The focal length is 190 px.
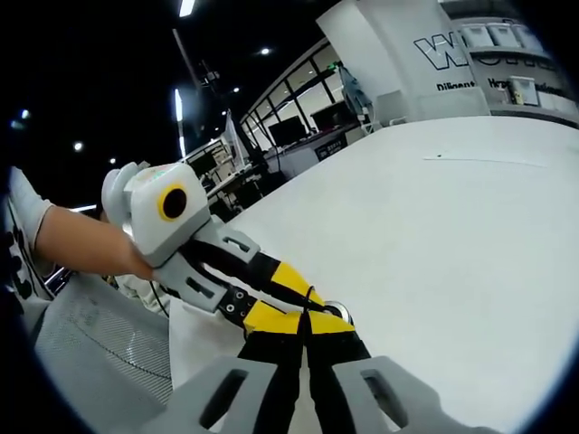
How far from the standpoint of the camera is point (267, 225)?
0.412m

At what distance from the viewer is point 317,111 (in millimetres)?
2932

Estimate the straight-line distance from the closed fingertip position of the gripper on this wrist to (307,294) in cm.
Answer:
1.8

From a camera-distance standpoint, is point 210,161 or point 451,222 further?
point 210,161

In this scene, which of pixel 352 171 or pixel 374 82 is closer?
pixel 352 171

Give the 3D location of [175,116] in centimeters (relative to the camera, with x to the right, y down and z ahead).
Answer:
(-240.4, -209.8, 277.4)

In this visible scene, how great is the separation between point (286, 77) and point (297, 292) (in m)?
4.661

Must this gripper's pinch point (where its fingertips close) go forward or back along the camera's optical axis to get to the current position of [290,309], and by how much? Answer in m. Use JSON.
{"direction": "forward", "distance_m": 0.055}

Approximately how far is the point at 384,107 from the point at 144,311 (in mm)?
2714

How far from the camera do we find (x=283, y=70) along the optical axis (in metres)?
3.250

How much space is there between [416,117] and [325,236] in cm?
236.4

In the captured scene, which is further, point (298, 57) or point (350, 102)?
point (298, 57)

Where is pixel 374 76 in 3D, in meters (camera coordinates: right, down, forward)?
(0.974, -1.850, 1.755)

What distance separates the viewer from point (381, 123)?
2.080 m

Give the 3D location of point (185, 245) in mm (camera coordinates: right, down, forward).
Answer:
(-99, 20, 148)

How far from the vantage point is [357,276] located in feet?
0.588

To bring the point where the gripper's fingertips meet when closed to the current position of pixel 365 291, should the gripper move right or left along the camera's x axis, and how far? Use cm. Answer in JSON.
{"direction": "right", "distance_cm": 5.8}

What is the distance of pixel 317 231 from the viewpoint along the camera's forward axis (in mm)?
295

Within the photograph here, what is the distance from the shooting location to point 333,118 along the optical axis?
2.397 meters

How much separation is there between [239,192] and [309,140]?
1.635m

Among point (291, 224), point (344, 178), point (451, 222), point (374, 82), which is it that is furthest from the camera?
point (374, 82)

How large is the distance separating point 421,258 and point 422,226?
0.052 meters

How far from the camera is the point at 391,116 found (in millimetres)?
1930

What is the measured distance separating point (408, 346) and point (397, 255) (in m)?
0.098

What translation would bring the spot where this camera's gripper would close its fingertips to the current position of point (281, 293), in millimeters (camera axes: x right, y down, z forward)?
(-17, -6, 20)

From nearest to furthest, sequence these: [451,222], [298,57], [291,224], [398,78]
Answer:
[451,222], [291,224], [398,78], [298,57]

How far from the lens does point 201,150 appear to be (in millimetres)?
4310
